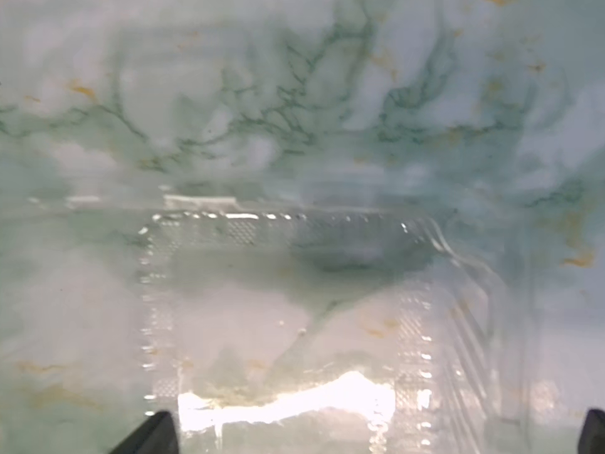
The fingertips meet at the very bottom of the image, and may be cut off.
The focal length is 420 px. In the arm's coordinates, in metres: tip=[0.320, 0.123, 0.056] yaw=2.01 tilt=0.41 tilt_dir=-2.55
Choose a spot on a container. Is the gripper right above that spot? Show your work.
Container: pixel (303, 314)
Where the gripper would land: (377, 351)
Offset right in the image ~ -0.025 m
Offset up in the image ~ 0.011 m
Image right, in the arm's axes = (cos(yaw), sin(yaw)) = (cos(2.01), sin(2.01)) = (-0.425, 0.905)
Image up, in the arm's axes = (-sin(yaw), cos(yaw)) = (-0.905, -0.425)
Move = offset right * image right + offset up * image up = -0.025 * (-0.425, 0.905) + 0.011 * (-0.905, -0.425) = (0.001, -0.027) m
Goal = tip + move = (0.320, 0.123) + (0.001, -0.027) = (0.321, 0.096) m
Length of the move = sqrt(0.001**2 + (-0.027)**2) = 0.027 m
Lined up (within 0.02 m)? 0.027 >= 0.02, so no
